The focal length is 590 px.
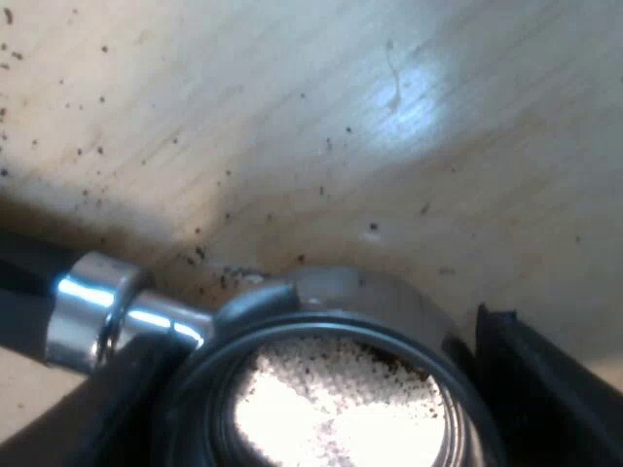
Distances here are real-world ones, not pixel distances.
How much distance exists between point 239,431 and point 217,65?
0.077m

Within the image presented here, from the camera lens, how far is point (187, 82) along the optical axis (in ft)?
0.401

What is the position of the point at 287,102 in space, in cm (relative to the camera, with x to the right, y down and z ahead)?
(-0.6, -2.8, 11.9)

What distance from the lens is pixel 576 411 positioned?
0.079 meters

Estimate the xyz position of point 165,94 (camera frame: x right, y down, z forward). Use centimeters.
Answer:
(-3.2, -3.1, 12.4)

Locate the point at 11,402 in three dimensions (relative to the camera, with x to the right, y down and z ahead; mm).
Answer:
(-85, 44, 165)

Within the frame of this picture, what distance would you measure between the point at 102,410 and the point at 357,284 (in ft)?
0.172

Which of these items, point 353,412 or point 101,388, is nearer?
point 101,388

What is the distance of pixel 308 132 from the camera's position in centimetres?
12.0

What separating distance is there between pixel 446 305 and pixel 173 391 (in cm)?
5.8

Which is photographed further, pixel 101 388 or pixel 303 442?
pixel 303 442

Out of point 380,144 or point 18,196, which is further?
point 18,196

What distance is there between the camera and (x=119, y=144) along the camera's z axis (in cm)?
13.1

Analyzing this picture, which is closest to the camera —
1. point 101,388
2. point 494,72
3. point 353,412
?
point 101,388

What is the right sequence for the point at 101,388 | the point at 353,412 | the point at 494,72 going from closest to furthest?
the point at 101,388 → the point at 494,72 → the point at 353,412

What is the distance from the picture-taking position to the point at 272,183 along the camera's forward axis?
125mm

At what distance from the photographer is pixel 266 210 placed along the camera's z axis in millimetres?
128

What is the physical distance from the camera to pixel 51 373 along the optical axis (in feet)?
0.518

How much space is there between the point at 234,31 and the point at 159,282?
0.196 ft

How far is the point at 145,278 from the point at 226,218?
2.1 centimetres

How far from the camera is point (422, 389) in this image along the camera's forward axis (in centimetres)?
12.6

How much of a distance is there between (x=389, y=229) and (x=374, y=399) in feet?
0.122

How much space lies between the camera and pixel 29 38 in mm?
127
